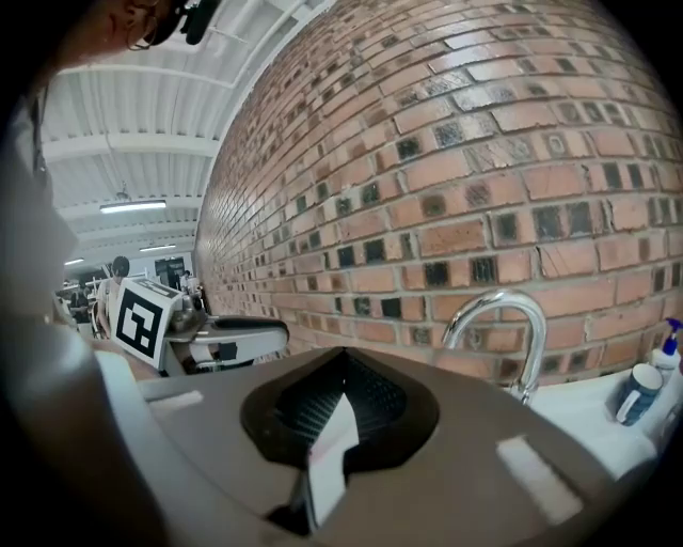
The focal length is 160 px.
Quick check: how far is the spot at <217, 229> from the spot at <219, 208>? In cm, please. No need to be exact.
~22 cm
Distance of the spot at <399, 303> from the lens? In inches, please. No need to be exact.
~12 in
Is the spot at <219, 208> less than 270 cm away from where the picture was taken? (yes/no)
Yes
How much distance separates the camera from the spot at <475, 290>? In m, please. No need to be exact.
~0.23 m
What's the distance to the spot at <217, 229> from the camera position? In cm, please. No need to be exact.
~130 cm
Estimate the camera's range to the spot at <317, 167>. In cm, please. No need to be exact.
~40 cm
